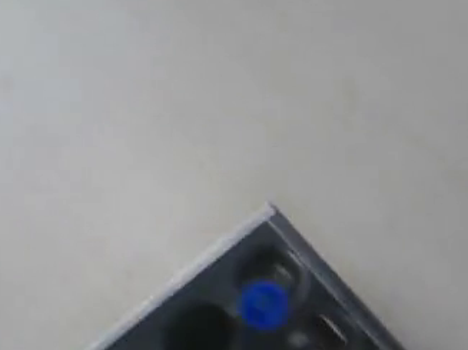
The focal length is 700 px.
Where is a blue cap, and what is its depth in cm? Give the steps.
Pixel: (264, 302)
Edges: (264, 280), (264, 330)
Span in the image = 330 - 280 = 50 px
Physical span ≈ 1.2 cm
Distance = focal length · physical span / span in the image = 700 · 1.2 / 50 = 16.8 cm
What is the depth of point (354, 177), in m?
0.290
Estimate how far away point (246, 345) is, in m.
0.198
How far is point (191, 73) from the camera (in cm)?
29.4
